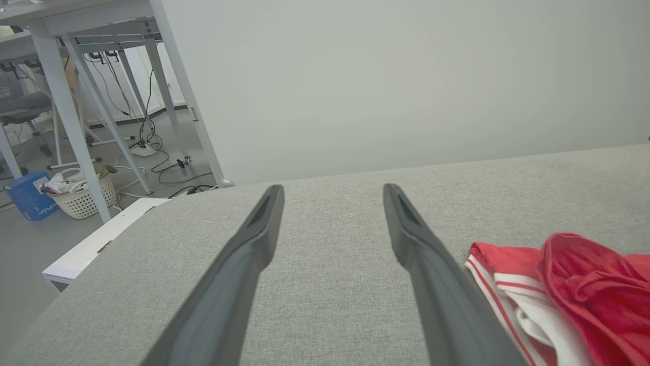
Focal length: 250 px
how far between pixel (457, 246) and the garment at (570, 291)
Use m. Around 0.095 m.
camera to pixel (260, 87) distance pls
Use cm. Around 58.4 cm.
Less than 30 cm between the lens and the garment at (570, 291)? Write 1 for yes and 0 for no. 1
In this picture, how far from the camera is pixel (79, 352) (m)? Pixel (79, 352) sits about 0.221 m away.
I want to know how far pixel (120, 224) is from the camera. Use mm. I'd estimate 747 mm.
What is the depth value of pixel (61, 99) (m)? 0.756 m from the camera.
